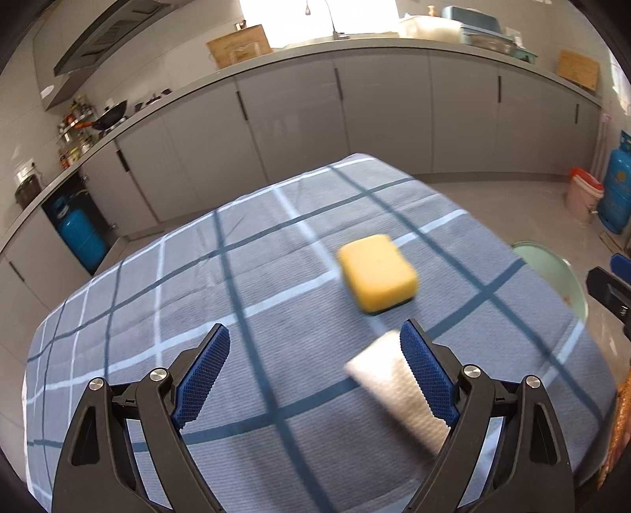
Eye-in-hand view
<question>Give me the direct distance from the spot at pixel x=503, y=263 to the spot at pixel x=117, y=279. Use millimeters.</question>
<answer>~543 mm</answer>
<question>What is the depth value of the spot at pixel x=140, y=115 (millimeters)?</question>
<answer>~844 mm</answer>
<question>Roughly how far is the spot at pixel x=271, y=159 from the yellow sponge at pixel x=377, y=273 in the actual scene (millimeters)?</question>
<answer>~1049 mm</answer>
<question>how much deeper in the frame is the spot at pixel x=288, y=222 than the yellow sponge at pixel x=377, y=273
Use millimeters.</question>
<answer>~117 mm</answer>
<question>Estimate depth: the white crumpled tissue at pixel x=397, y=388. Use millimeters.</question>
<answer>~137 mm</answer>
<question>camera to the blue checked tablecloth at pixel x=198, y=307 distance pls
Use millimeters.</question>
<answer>~237 mm</answer>
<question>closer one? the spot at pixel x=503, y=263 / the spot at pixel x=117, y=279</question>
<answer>The spot at pixel x=503, y=263</answer>
